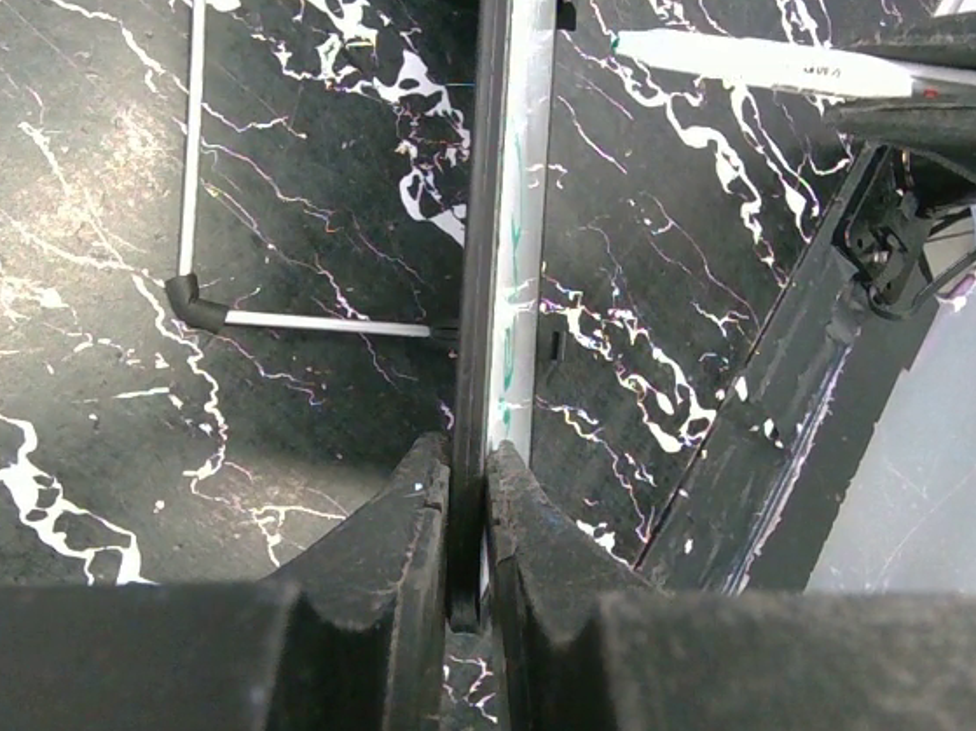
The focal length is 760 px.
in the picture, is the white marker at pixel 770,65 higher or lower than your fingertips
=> higher
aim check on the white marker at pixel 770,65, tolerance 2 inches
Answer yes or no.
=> no
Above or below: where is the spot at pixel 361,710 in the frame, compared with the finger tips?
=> below
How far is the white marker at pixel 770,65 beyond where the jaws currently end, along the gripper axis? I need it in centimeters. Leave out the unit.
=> 7.9
